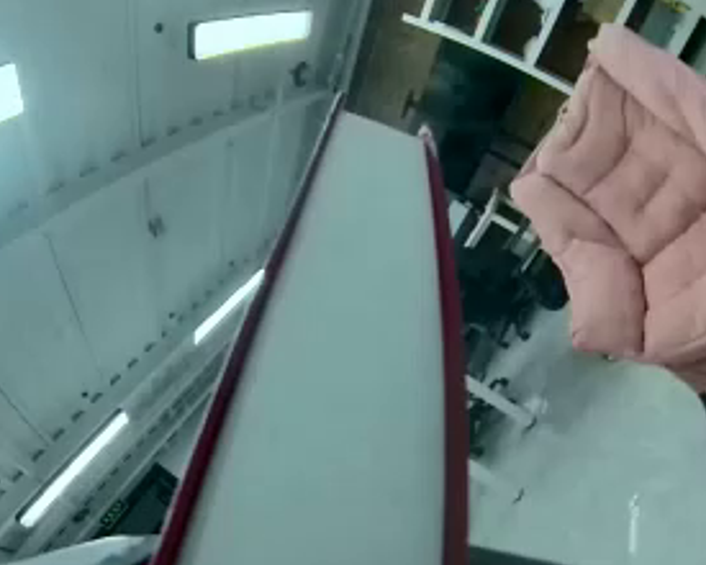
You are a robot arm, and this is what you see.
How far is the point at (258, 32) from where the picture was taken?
Roughly 2160 millimeters.
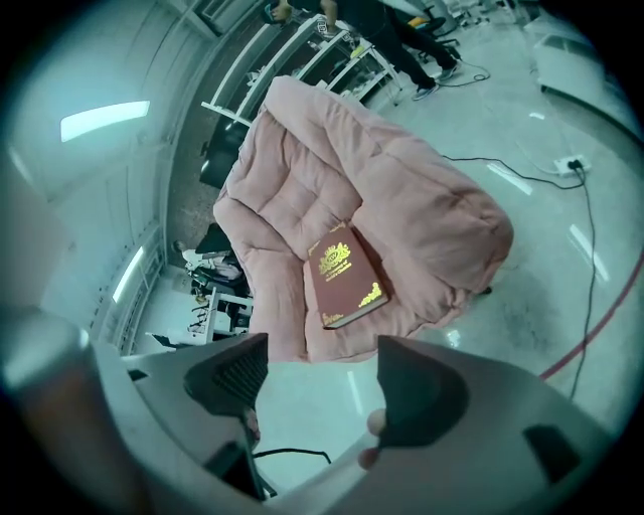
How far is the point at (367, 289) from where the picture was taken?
Roughly 309 millimeters.
